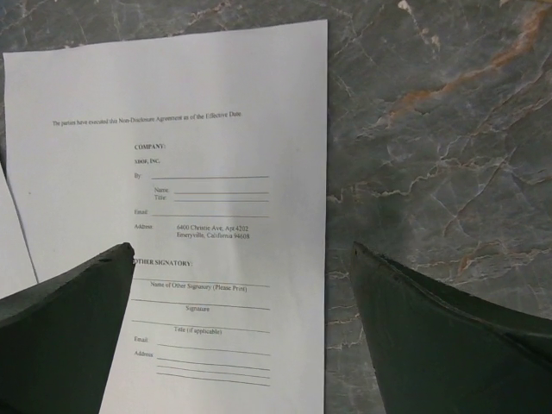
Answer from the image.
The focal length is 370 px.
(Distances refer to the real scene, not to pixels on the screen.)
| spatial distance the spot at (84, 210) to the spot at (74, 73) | 9 centimeters |
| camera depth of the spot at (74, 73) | 23 centimeters |
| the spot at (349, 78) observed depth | 20 centimeters |
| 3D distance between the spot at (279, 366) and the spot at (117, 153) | 16 centimeters |
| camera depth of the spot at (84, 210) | 22 centimeters |
